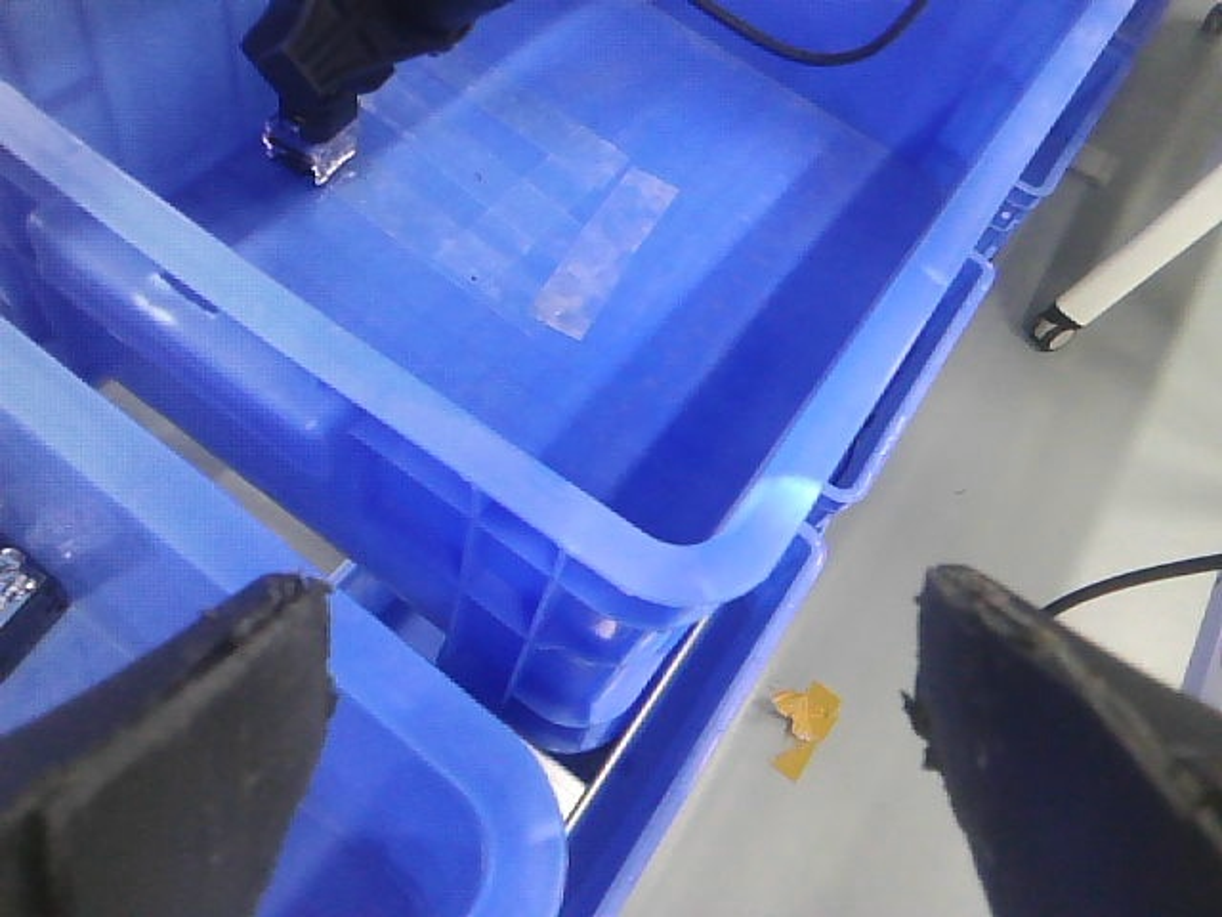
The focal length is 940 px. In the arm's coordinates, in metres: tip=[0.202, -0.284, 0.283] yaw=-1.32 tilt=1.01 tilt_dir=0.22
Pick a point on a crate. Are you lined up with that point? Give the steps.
Crate: pixel (562, 362)
Where the gripper would land if lowered straight down: (573, 865)
Offset right in the picture ≈ -0.008 m
Offset up in the picture ≈ 0.264 m
Picture right, in the arm's axes = (cos(yaw), sin(yaw)) = (cos(-1.32), sin(-1.32)) = (0.248, -0.969)
Picture up, in the arm's axes = (-sin(yaw), cos(yaw)) = (0.969, 0.248)
Move = offset right × picture right + offset up × picture up = -0.008 × (0.248, -0.969) + 0.264 × (0.969, 0.248) = (0.254, 0.073) m
Goal = tip + move = (0.202, -0.284) + (0.254, 0.073) = (0.456, -0.211) m
Distance to move = √(0.254² + 0.073²) = 0.264 m
Lined up (within 0.02 m)? 0.264 ≥ 0.02, so no
